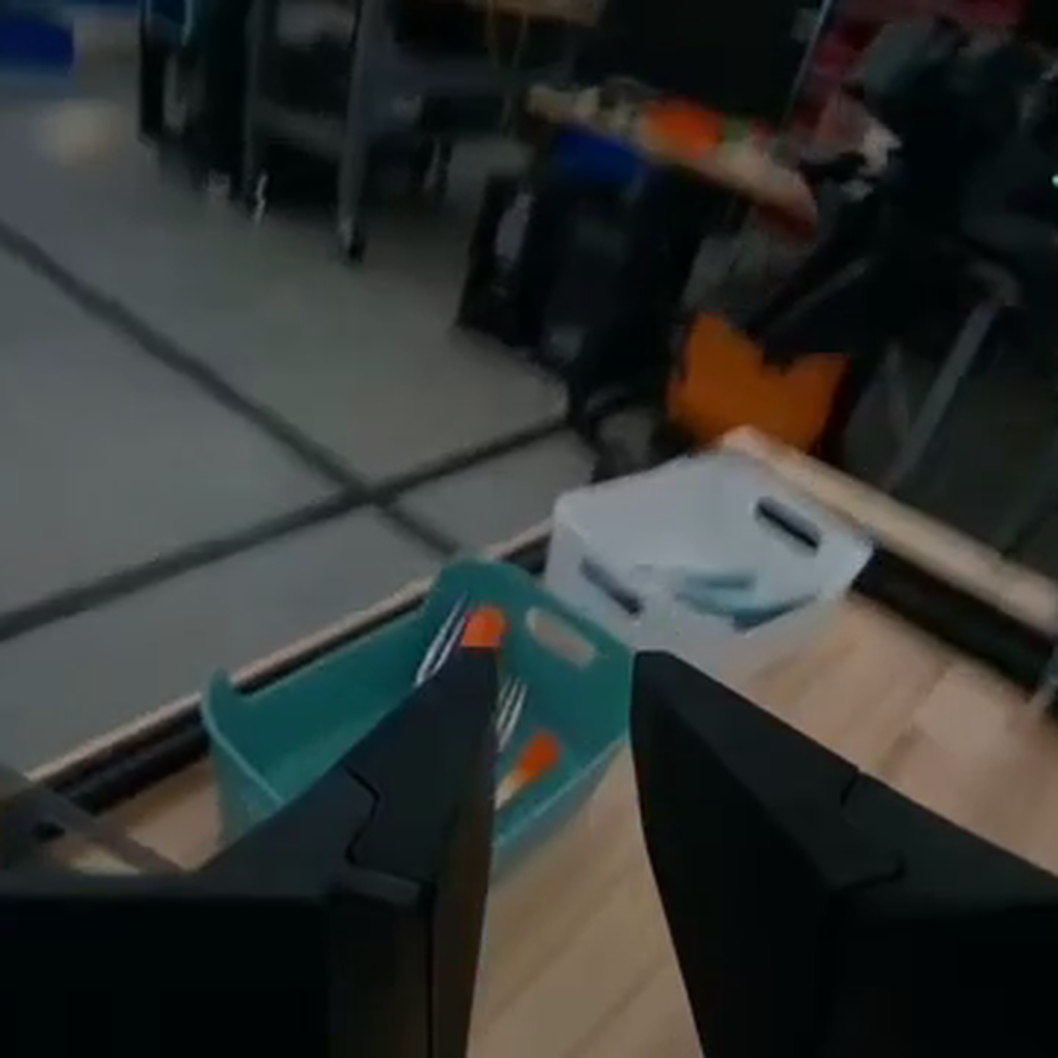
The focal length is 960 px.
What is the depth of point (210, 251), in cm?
353.6
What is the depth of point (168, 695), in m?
1.650
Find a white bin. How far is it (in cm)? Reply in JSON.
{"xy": [700, 559], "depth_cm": 72.1}
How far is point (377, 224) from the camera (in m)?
4.292
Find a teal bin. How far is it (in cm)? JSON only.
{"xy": [283, 730], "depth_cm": 47.2}
